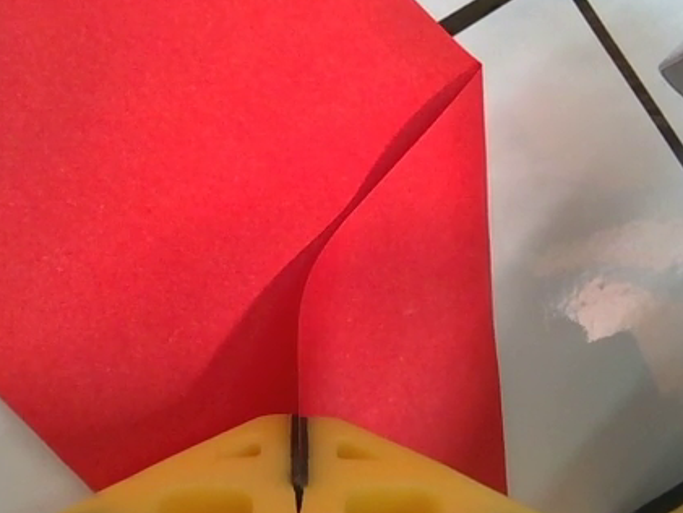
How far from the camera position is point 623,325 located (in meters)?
0.131

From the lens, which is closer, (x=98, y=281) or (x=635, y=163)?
(x=98, y=281)

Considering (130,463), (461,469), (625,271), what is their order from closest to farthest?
(130,463), (461,469), (625,271)

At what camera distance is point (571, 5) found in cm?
13.9

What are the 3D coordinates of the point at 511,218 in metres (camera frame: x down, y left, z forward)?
(-0.007, -0.032, 0.124)

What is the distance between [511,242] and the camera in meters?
0.123

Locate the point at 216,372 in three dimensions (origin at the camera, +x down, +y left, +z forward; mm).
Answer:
(17, 19, 96)

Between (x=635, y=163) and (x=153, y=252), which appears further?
(x=635, y=163)

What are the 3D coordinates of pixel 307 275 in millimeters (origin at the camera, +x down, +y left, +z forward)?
(3, 6, 103)

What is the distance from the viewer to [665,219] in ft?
0.460

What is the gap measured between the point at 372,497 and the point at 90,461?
0.040 metres

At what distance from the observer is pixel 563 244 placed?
128 mm

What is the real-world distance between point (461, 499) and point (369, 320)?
3.8 cm

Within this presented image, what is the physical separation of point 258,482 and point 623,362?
0.085m

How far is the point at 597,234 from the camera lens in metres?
0.132

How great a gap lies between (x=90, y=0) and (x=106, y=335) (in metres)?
0.052

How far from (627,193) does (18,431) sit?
0.121 metres

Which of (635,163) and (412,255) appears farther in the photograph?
(635,163)

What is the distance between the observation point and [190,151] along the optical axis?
0.098 metres

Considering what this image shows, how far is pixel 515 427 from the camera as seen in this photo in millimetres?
117

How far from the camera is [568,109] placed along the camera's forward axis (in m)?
0.134

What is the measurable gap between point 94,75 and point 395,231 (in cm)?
5.5

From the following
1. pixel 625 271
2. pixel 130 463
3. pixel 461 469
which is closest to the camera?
pixel 130 463
